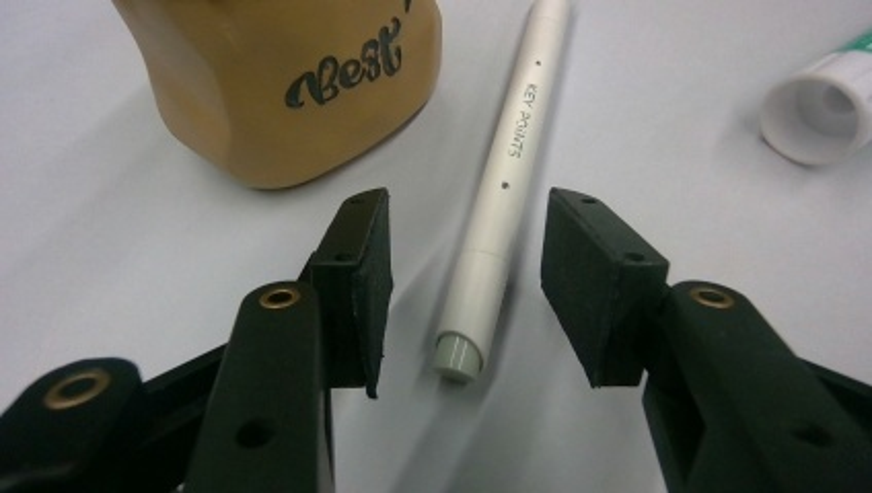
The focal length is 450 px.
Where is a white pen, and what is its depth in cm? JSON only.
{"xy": [504, 194], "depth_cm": 11.7}
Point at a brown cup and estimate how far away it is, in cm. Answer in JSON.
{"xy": [286, 83], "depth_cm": 10.2}
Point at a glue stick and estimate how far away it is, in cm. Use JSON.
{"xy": [821, 109], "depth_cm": 11.1}
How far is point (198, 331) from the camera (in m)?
0.114
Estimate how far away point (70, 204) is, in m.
0.139
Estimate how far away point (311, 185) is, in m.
0.135
